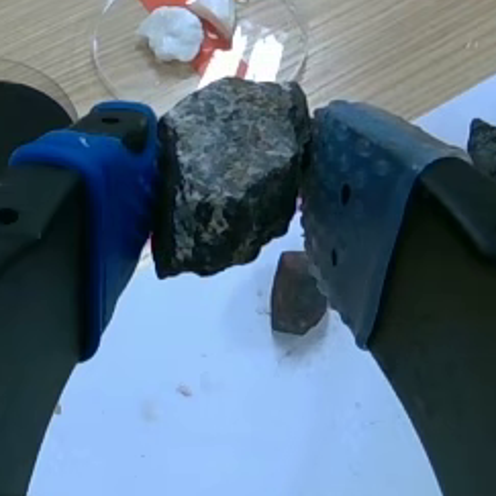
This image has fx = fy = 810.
[request] How long does the grey speckled mineral chunk at pixel x=237, y=137 measure from end to end? Answer in centimeters.
[reply] 3.4 cm, roughly.
[request] For a two-finger grasp, how wide is the grey speckled mineral chunk at pixel x=237, y=137? Answer in centimeters.
[reply] About 2.4 cm, judging by the image.
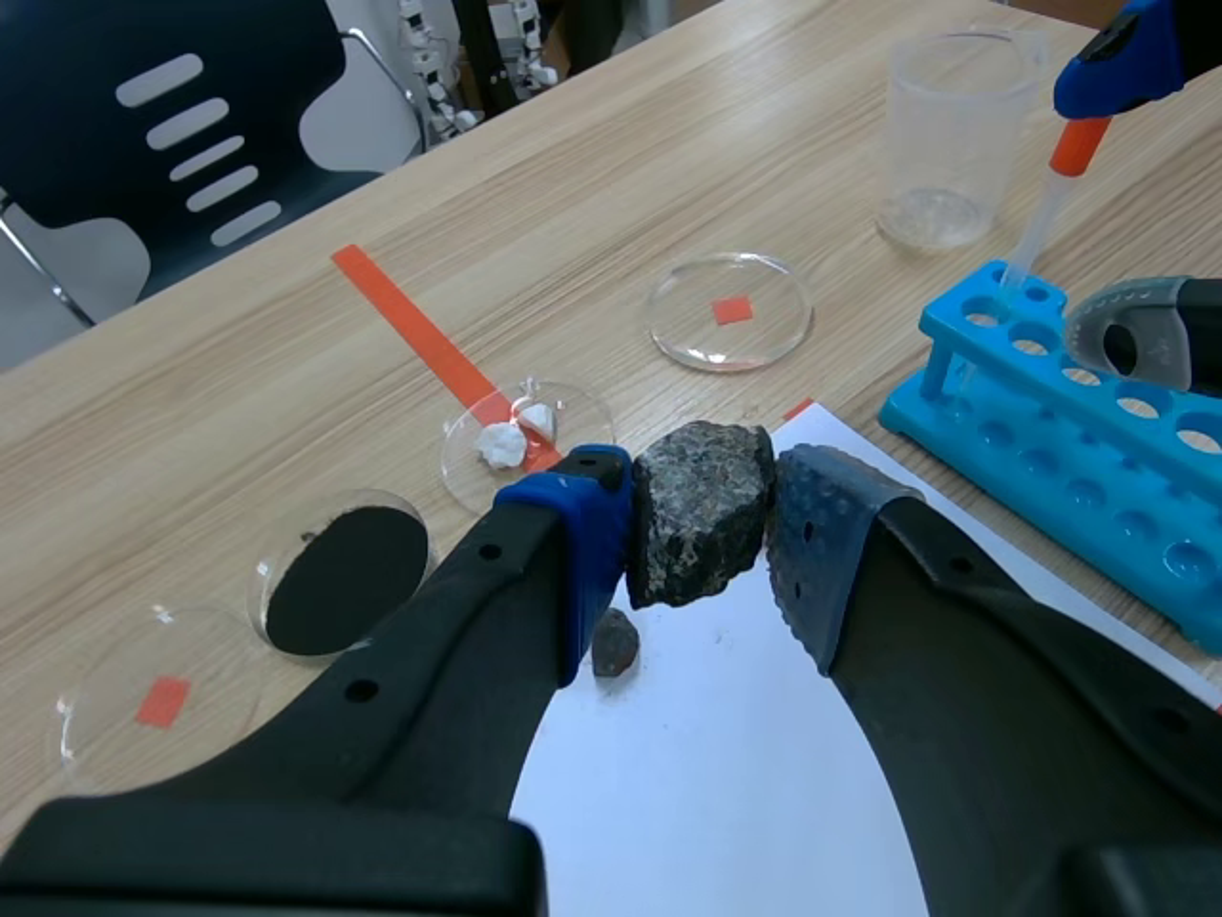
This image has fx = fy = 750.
[request] How long does the speckled grey mineral chunk at pixel x=701, y=495 measure from end to end? Answer in centimeters.
[reply] 3.4 cm, roughly.
[request] For a two-finger grasp, how wide is the speckled grey mineral chunk at pixel x=701, y=495? Answer in centimeters.
[reply] About 2.4 cm, judging by the image.
